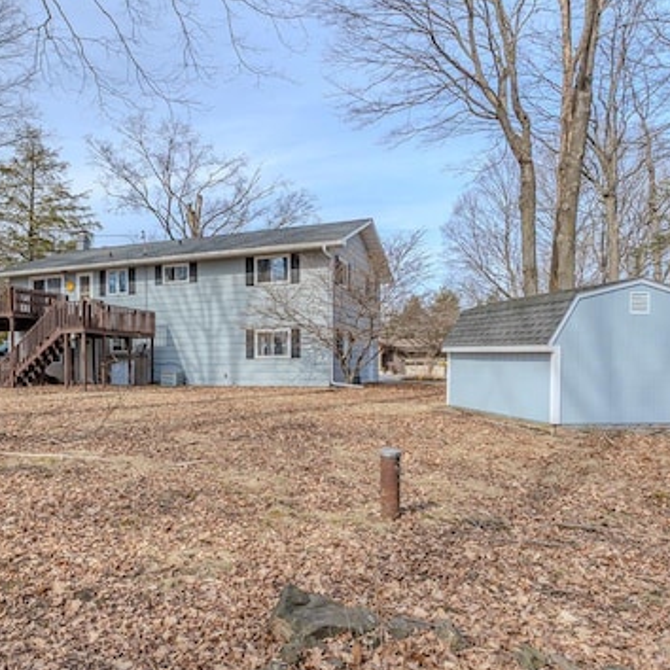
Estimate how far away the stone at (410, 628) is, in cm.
295.1
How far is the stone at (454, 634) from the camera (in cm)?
285.9
